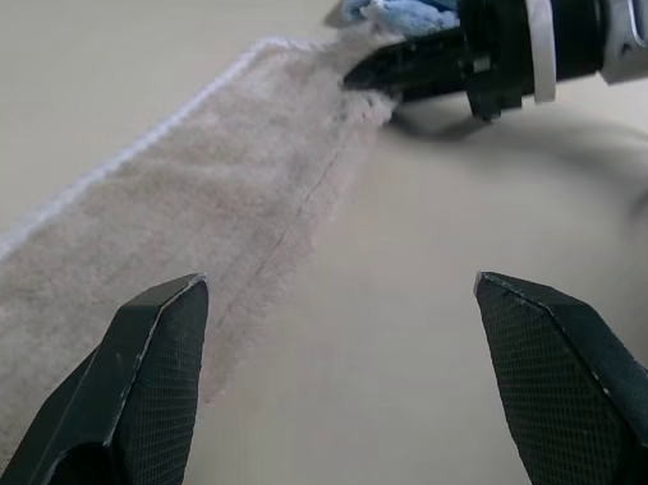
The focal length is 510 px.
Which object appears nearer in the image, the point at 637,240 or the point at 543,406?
the point at 543,406

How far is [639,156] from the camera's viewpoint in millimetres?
317

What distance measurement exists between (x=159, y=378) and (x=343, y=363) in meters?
0.114

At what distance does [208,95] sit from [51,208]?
0.418ft

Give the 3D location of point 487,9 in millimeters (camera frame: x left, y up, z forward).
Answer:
(-84, 121, 265)

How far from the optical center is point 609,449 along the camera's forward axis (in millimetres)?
63

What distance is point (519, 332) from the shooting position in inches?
3.42

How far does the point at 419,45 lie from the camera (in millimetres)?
285

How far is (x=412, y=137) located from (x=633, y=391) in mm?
247

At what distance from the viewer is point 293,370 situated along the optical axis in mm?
173

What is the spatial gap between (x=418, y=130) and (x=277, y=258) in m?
0.141

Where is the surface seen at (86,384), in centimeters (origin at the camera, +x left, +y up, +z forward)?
(3.1, -1.8, 6.3)

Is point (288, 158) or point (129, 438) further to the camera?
point (288, 158)

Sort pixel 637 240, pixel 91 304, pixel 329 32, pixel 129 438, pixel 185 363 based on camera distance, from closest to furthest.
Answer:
pixel 129 438, pixel 185 363, pixel 91 304, pixel 637 240, pixel 329 32

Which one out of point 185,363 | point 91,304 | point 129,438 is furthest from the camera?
point 91,304

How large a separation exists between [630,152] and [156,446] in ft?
1.109

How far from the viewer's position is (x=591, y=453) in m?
0.066

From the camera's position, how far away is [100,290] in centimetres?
17.8

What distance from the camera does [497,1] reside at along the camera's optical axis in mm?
262

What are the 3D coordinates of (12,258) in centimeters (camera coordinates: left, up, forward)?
(11.8, -0.6, 18.3)

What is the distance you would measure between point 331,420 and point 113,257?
0.103 m

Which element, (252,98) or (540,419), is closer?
(540,419)

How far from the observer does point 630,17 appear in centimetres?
24.9
